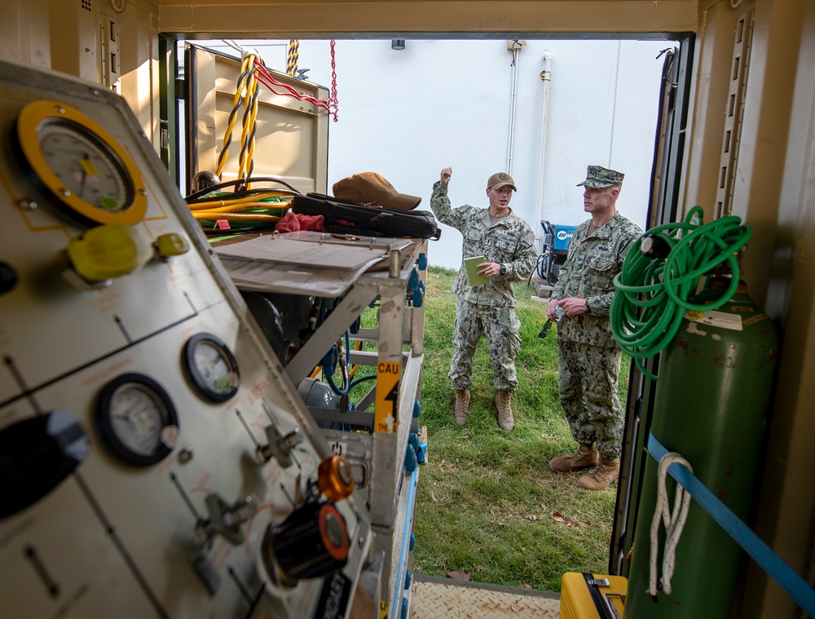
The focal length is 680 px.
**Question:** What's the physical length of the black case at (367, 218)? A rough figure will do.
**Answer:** 40 cm

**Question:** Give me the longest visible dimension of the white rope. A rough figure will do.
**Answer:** 32 cm

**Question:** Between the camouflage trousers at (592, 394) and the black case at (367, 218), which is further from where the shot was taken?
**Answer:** The camouflage trousers

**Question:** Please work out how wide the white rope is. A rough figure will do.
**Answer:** 7 cm

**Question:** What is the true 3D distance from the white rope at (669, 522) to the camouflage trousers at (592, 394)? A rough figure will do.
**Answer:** 184 cm

